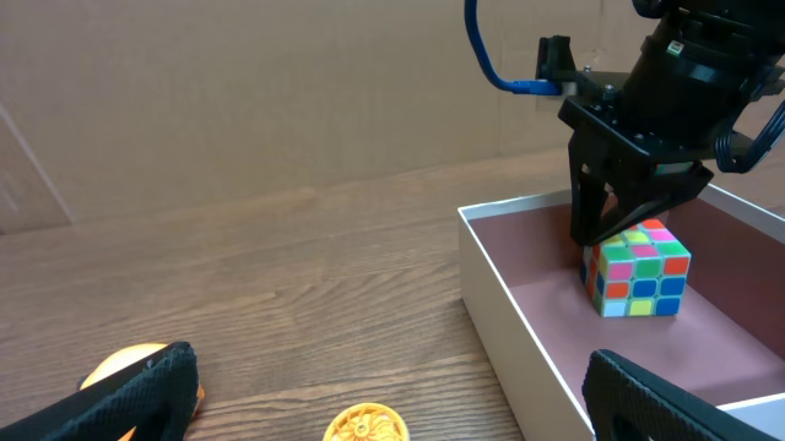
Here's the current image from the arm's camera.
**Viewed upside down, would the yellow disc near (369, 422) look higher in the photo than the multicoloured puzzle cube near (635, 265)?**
yes

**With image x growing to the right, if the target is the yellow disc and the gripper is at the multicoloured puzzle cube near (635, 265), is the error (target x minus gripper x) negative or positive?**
negative

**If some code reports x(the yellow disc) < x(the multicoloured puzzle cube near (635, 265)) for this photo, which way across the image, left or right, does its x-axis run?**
right

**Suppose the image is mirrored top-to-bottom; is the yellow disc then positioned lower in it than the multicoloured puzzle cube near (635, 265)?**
no

